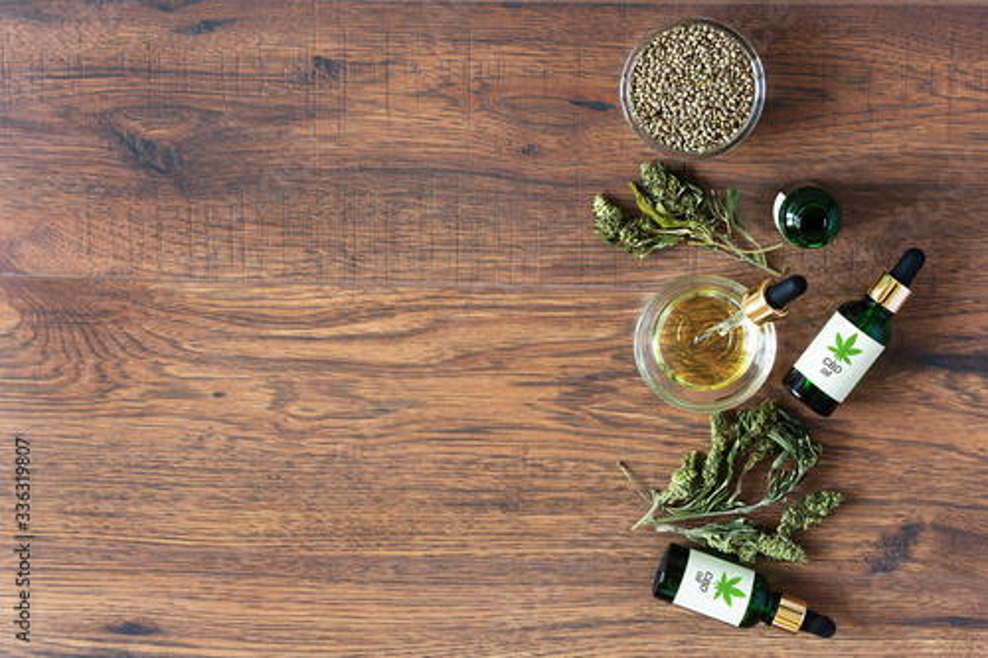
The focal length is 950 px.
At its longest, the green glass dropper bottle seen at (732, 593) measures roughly 10.2 centimetres.
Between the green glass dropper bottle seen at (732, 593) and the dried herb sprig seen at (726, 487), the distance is 5.7 centimetres.
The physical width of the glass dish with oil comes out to 7.7 centimetres.
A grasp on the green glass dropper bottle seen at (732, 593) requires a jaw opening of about 3.0 centimetres.
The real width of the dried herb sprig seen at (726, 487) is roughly 8.2 centimetres.
